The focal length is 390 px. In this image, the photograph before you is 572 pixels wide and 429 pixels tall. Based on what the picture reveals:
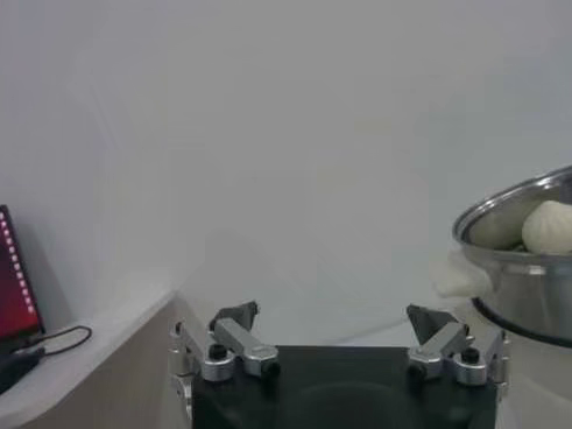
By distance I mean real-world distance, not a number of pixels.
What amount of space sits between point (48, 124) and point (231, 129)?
1.153 ft

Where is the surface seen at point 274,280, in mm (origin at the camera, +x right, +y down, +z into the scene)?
(-20, 124, 726)

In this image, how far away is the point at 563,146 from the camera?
618 millimetres

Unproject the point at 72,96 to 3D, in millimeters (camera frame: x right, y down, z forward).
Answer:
(-392, -218, 744)

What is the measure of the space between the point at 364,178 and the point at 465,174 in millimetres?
177

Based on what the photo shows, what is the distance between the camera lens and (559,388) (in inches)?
11.11

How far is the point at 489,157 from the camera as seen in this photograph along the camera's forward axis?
63.9 cm

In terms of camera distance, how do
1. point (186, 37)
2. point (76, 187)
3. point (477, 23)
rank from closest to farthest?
point (477, 23) < point (186, 37) < point (76, 187)

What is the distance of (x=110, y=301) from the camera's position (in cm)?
78.3

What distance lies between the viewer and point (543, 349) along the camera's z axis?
0.28 metres

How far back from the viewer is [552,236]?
408 millimetres

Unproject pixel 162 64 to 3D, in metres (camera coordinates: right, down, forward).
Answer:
(-0.220, -0.268, 0.711)

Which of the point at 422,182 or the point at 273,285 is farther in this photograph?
the point at 273,285

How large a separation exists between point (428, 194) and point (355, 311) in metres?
0.25

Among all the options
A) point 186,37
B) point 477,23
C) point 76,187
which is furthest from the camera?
point 76,187

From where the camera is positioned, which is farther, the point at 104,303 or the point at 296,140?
the point at 104,303

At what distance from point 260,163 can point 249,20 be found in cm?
24.7

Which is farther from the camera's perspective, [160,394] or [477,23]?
[160,394]

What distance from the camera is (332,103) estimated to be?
67.2 centimetres

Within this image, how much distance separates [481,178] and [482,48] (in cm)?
21.8

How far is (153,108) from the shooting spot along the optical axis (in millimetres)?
723

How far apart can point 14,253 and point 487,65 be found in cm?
92.4

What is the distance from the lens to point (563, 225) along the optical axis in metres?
0.41
